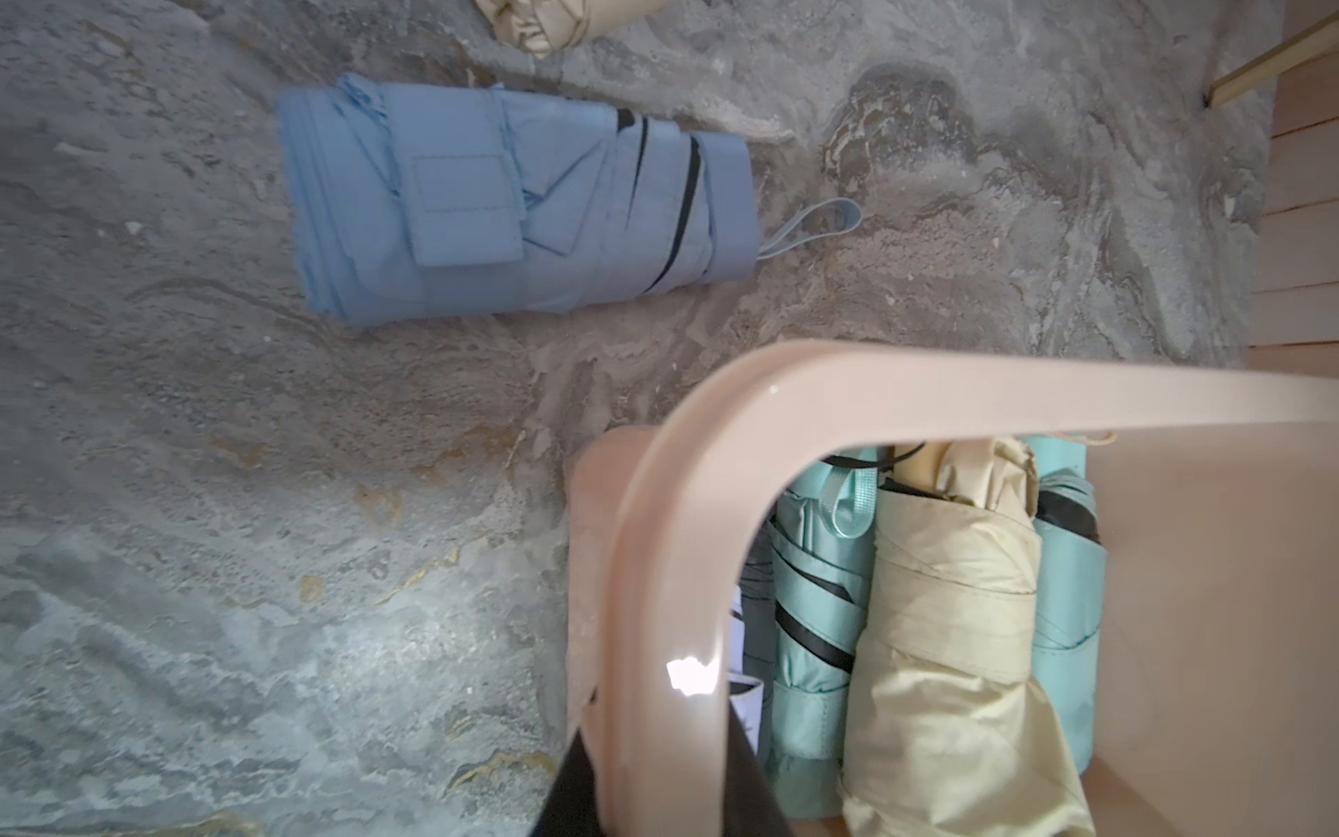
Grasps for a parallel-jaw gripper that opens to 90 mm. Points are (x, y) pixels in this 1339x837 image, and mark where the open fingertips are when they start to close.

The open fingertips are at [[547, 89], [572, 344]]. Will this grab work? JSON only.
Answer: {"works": true}

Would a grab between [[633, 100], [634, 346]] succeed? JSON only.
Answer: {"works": true}

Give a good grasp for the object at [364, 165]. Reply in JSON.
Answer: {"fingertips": [[506, 350], [598, 96]]}

